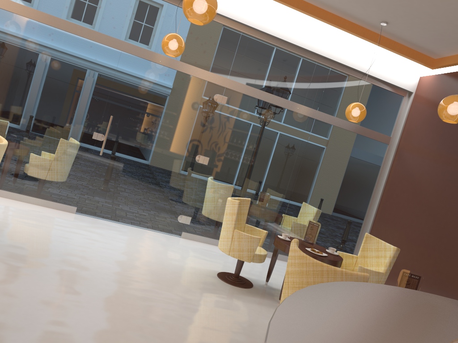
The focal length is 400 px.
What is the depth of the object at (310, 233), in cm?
502.3
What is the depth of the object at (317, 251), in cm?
474.8
